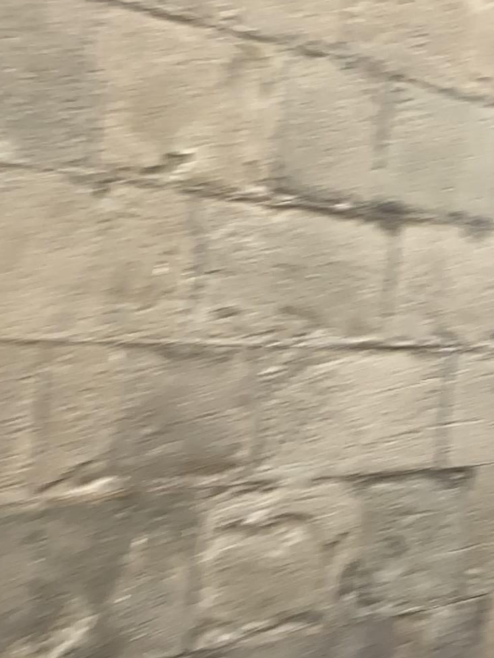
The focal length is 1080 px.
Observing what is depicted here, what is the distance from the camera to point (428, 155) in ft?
8.04

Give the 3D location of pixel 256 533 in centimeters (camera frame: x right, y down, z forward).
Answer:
(2, 43, 226)

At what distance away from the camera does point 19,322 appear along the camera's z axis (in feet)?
6.25

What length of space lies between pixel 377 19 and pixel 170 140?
1.92 ft

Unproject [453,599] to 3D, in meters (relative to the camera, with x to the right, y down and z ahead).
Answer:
(0.52, 0.69, 2.69)

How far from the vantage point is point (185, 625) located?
2.18 meters

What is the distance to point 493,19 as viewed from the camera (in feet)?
8.36

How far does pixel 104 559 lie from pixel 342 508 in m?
0.59

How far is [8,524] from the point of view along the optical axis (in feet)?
6.35

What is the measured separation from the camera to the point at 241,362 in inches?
86.2

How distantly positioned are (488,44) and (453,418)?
898 mm

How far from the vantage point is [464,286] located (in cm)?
258

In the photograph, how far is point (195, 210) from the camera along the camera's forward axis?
2089 mm

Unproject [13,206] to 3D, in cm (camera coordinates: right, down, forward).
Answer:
(-40, -21, 188)

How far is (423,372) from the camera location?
8.26 feet
